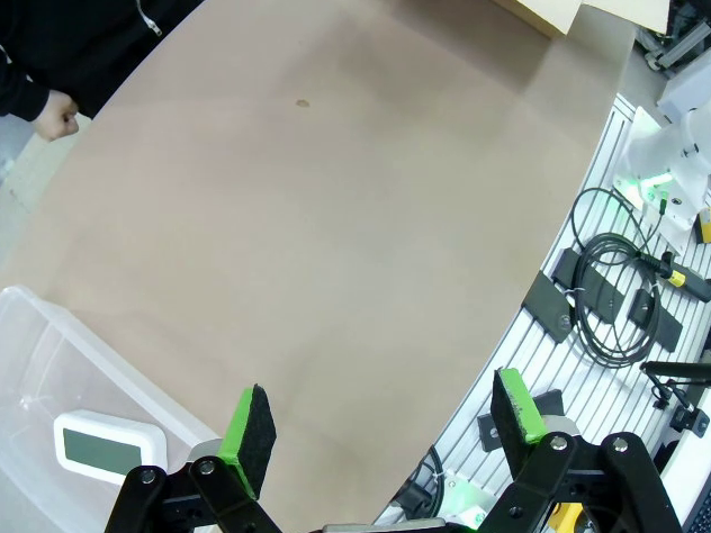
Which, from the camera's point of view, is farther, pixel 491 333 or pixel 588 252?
pixel 588 252

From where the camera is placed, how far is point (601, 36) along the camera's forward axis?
1.760ft

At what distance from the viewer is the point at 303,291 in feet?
1.466

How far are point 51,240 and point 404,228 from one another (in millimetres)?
456

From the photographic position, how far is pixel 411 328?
45.1 cm

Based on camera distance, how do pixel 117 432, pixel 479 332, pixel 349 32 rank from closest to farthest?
1. pixel 117 432
2. pixel 479 332
3. pixel 349 32

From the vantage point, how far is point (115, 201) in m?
0.441

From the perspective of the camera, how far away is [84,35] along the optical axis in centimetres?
40.4

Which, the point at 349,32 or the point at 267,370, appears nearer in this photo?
the point at 267,370

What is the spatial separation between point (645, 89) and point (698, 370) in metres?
1.872

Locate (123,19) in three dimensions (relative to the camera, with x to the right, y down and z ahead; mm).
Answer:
(-328, -350, 432)

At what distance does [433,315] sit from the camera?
0.455m

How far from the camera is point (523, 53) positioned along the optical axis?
1.683ft

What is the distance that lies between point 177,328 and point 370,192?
0.894 ft

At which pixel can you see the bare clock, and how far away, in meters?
(107, 449), 0.357 meters

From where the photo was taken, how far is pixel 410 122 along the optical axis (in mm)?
482

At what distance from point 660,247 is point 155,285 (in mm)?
865

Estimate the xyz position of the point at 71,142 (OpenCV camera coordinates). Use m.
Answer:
(-1.136, -0.502, 1.298)
